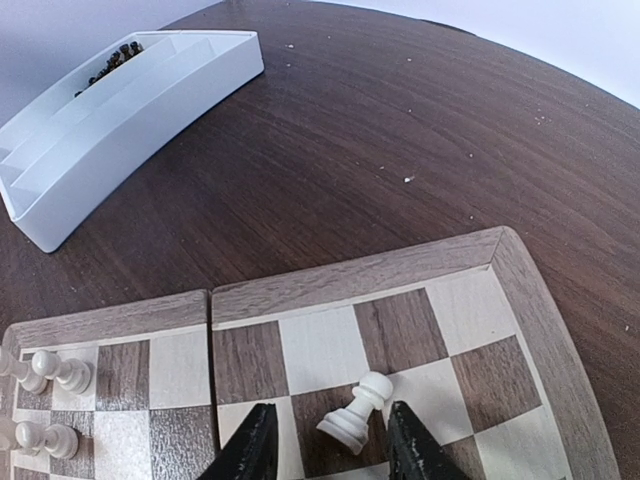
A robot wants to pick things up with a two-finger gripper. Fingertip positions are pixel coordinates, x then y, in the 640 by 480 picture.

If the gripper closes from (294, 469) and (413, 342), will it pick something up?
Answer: Yes

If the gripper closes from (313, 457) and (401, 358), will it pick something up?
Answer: Yes

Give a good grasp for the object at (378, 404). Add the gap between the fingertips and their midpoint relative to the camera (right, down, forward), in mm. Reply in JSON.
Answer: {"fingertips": [[312, 454], [404, 363]], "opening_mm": 45, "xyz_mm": [12, 58, 104]}

